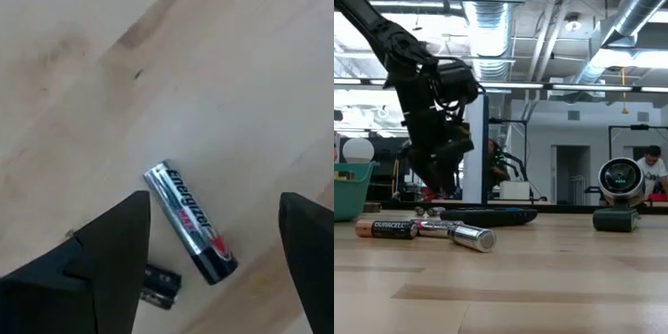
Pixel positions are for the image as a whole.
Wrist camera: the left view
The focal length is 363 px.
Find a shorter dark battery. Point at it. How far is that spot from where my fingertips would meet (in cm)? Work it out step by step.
Where the fingertips would meet: at (217, 209), depth ~ 11.0 cm
Shorter dark battery: at (159, 283), depth ~ 13.6 cm
Ahead = object depth - fingertip depth = 13.6 - 11.0 = 2.6 cm
Right of the fingertips ~ -2.0 cm
Down from the fingertips ~ 3.2 cm
Total distance = sqrt(ahead**2 + right**2 + down**2) = sqrt(2.6**2 + (-2.0)**2 + 3.2**2) = 4.6 cm
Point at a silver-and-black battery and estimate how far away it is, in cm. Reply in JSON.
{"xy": [190, 221], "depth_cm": 13.6}
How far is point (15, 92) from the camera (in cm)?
15.7
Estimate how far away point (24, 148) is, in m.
0.155
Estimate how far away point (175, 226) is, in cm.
13.9
